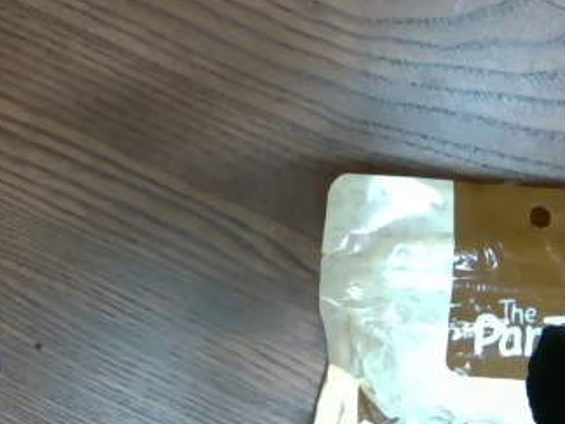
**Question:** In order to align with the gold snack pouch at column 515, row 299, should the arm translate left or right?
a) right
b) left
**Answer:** a

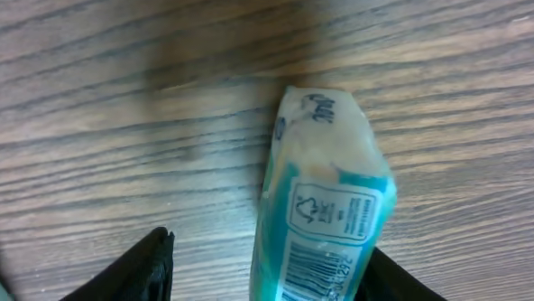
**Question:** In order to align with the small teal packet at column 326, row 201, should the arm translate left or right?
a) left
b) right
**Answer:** b

